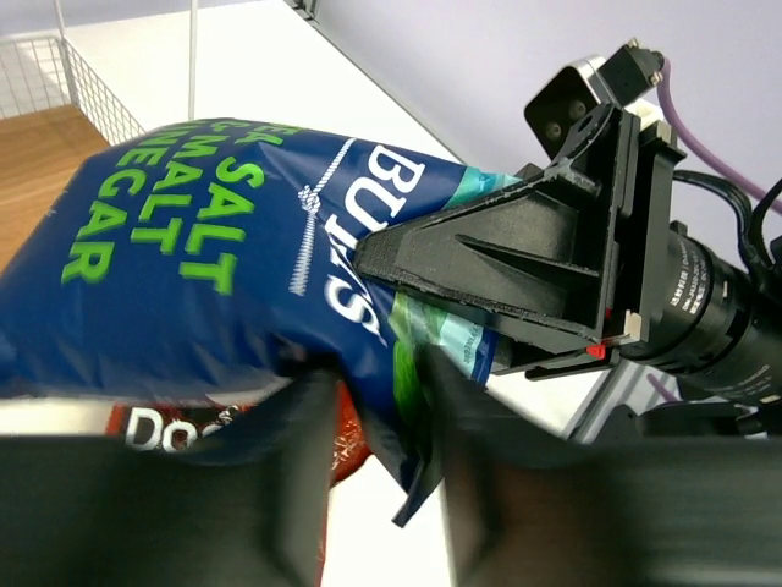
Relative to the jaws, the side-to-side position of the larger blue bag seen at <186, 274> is 2 inches to the left.
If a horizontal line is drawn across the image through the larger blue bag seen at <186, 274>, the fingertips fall below it.
